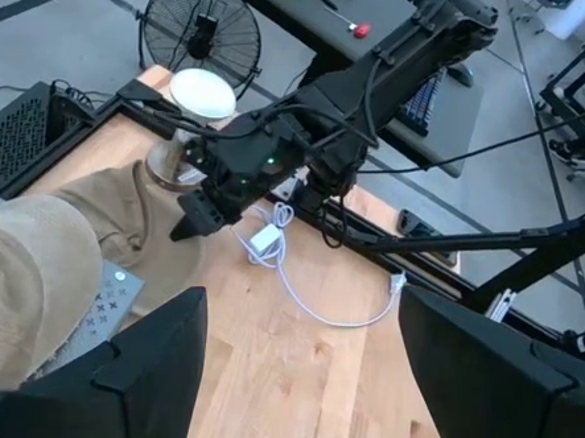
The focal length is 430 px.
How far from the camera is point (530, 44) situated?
513.9 cm

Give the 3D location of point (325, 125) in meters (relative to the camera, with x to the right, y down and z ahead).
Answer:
(0.035, -0.102, 0.478)

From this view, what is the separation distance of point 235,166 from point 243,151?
0.061ft

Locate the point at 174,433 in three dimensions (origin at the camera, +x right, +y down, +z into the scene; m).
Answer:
(-0.022, 0.040, 0.078)

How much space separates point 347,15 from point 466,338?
1.155m

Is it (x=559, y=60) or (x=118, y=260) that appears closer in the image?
(x=118, y=260)

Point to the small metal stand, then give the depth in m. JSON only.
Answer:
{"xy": [107, 308], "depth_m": 0.372}

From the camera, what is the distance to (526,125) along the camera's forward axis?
12.964ft

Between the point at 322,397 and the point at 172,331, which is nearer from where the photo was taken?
the point at 172,331

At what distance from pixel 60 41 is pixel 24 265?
2199mm

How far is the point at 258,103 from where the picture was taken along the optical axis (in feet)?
7.662

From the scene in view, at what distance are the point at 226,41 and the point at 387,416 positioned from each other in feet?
6.047

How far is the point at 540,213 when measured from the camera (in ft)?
10.683

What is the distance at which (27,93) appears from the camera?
3.312ft

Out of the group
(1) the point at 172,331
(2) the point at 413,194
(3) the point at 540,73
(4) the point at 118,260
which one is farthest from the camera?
(3) the point at 540,73

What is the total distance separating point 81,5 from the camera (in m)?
2.298

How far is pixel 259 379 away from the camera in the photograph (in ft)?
1.801

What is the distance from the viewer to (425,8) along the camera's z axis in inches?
18.07
